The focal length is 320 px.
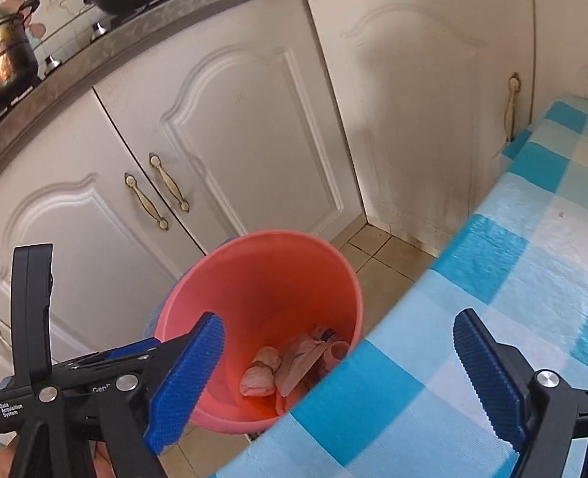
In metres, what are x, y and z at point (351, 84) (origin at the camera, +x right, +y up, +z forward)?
(0.107, 0.308, 0.576)

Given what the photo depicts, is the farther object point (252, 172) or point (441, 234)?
point (441, 234)

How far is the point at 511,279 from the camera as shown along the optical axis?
151 millimetres

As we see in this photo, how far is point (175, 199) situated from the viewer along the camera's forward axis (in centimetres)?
54.3

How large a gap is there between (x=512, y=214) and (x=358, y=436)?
0.170 meters

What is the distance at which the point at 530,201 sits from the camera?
179 millimetres

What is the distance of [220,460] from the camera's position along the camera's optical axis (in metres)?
0.677

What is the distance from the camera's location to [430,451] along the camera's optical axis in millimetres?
111

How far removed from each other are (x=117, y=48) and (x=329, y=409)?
489 millimetres

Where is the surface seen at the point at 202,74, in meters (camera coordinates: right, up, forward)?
(-0.161, 0.269, 0.467)

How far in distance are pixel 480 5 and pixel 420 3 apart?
95 millimetres

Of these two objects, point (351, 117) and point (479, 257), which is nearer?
point (479, 257)

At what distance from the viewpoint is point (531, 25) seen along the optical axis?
23.5cm

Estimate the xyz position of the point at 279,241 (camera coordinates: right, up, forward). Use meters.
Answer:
(-0.016, -0.003, 0.361)

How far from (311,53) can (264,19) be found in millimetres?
130

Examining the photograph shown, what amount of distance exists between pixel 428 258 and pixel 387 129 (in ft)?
1.344

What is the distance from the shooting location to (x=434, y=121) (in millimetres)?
480

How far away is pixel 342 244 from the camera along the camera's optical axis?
0.922 m

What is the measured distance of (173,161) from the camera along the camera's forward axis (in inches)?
20.08

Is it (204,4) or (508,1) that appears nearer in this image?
(508,1)

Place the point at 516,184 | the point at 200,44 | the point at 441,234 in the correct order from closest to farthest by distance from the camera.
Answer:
1. the point at 516,184
2. the point at 200,44
3. the point at 441,234

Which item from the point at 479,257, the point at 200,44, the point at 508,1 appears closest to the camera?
the point at 479,257

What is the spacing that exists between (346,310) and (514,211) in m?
0.238
